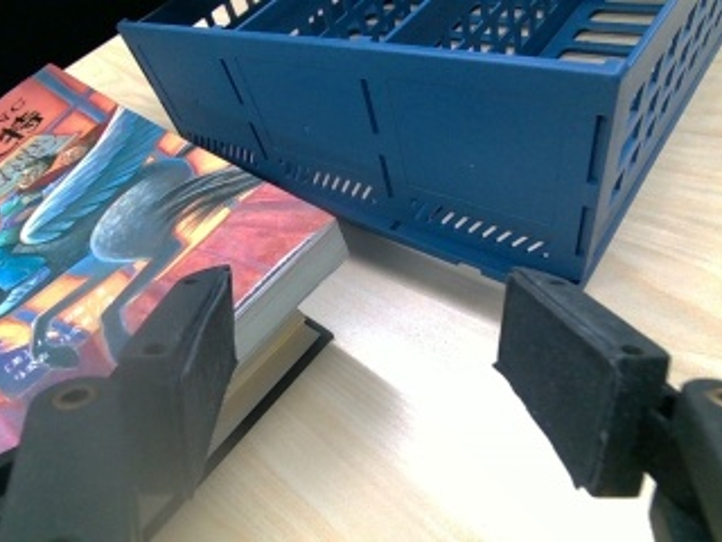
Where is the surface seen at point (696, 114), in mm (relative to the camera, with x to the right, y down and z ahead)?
(160, -75, 247)

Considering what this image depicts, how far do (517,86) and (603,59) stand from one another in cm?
18.8

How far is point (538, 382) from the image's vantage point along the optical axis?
0.091m

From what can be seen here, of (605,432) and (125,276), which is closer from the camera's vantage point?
(605,432)

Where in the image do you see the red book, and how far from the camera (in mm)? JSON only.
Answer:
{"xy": [14, 260], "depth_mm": 179}

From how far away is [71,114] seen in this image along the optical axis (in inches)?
9.37

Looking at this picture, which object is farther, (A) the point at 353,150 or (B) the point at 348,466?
(A) the point at 353,150

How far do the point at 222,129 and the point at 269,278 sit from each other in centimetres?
16.2

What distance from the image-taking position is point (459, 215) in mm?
191

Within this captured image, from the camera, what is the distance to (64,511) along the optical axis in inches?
1.78

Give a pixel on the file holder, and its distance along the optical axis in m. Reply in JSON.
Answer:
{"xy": [434, 136], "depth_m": 0.168}

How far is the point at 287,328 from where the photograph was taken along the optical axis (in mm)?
168

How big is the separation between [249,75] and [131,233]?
0.293ft

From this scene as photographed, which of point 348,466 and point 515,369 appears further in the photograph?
point 348,466

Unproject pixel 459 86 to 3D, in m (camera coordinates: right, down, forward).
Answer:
(0.029, -0.054, 0.147)

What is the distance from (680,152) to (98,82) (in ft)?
1.535

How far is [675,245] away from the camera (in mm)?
204

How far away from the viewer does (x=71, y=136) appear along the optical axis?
0.227 metres

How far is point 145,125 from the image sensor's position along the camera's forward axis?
21.4 cm

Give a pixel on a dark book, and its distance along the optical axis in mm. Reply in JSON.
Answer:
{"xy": [298, 348], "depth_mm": 202}
